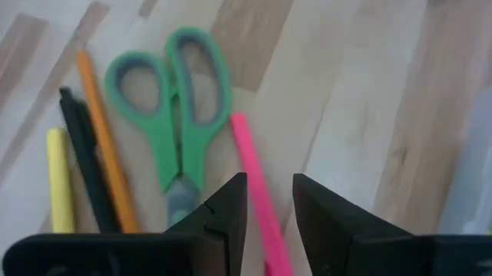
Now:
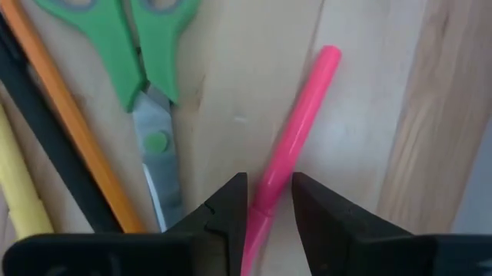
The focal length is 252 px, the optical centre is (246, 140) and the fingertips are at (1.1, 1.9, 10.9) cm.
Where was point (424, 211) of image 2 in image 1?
out of view
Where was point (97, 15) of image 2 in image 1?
[155, 122]
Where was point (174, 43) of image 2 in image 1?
[207, 147]
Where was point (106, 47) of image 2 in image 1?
[157, 143]
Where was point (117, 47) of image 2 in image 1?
[165, 144]
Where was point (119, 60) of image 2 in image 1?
[165, 154]
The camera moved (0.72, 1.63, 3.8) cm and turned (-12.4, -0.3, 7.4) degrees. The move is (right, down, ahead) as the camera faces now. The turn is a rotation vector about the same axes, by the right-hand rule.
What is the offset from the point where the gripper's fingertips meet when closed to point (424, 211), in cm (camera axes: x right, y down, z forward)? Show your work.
Same point in image 1: out of view, so can't triangulate
Estimated depth ≈ 10.9 cm
Right of the camera = (x - centre x) × depth / focal length = (424 - 246) × 10.9 / 252 = 7.7 cm
Down from the camera = (y - centre y) × depth / focal length = (211 - 140) × 10.9 / 252 = 3.1 cm
Offset = (right, down, depth) - fingertips = (7.7, 3.1, 10.9) - (1.1, 1.9, 10.9) = (6.6, 1.2, 0.0) cm
If I closed now, would that point be between the fingertips? no
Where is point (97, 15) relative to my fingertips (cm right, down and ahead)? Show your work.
Same point in image 1: (155, 122)
Lens distortion: small
With the camera's turn undone = (155, 122) rotated by (12.4, 0.3, -7.4) degrees = (148, 78)
Parallax in y = 78 - 15 = 63 px
Pixels from centre = 78 - 140 = -62 px
Depth = (focal length × move down - pixels from centre × move ahead) / parallax = (252 × 1.63 - (-62) × 3.8) / 63 = (410.76 - (-235.6)) / 63 = 646.36 / 63 = 10.3 cm
Right of the camera = (x - centre x) × depth / focal length = (97 - 246) × 10.3 / 252 = -6.1 cm
Down from the camera = (y - centre y) × depth / focal length = (15 - 140) × 10.3 / 252 = -5.1 cm
Offset = (right, down, depth) - fingertips = (-6.1, -5.1, 10.3) - (1.1, 1.9, 10.9) = (-7.2, -7.0, -0.6) cm
If I closed now, would that point be between the fingertips? no
